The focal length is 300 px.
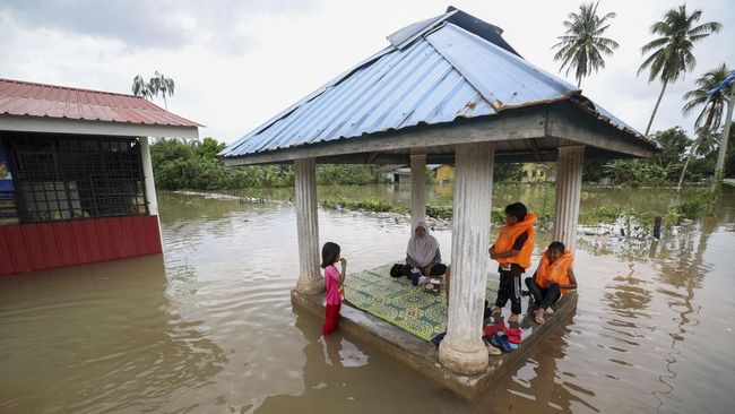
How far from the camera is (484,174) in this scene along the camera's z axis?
2824mm

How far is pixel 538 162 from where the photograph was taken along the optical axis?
6734 millimetres

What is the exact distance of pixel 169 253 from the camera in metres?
8.81

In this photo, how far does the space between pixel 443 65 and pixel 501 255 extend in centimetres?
245

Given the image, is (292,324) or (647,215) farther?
(647,215)

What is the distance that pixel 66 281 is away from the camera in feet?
21.8

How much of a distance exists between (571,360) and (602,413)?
88 centimetres

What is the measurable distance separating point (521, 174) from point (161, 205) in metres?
38.6

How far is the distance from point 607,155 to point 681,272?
14.9ft

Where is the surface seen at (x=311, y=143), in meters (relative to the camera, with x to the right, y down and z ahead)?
(-0.62, -0.70, 3.36)

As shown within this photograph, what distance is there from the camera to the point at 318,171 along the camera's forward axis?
3834cm

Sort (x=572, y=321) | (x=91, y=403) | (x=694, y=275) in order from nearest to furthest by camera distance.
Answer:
(x=91, y=403)
(x=572, y=321)
(x=694, y=275)

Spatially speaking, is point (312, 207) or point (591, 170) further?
point (591, 170)

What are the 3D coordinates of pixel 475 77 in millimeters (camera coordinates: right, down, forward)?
(908, -1088, 2557)

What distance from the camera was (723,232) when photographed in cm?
1077

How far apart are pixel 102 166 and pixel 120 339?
522 centimetres

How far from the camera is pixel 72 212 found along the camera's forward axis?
7.43m

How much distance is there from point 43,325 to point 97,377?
7.56 feet

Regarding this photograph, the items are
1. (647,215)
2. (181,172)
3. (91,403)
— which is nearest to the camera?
(91,403)

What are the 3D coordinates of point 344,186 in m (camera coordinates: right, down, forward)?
(-2.80, -2.53, 36.78)

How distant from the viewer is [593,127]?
257 centimetres

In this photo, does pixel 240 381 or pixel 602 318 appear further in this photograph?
pixel 602 318

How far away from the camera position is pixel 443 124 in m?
2.42
